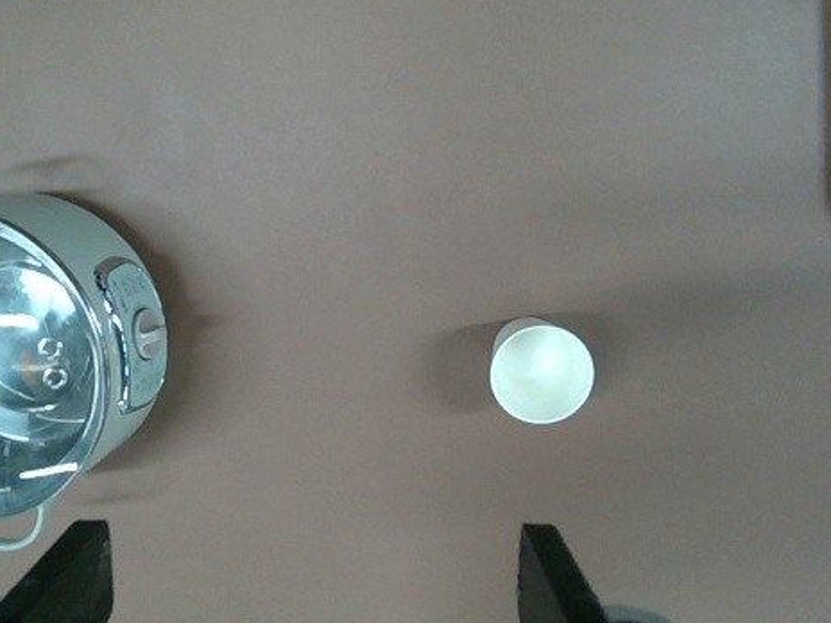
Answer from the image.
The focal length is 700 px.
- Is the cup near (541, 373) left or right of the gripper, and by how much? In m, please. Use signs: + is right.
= +0.149
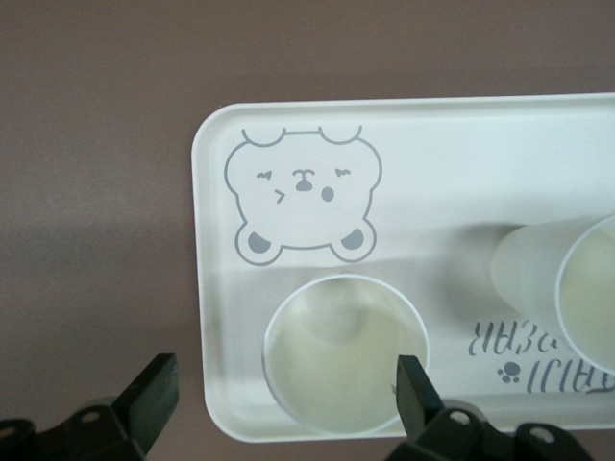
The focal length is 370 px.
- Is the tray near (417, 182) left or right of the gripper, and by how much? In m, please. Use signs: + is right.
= +0.081
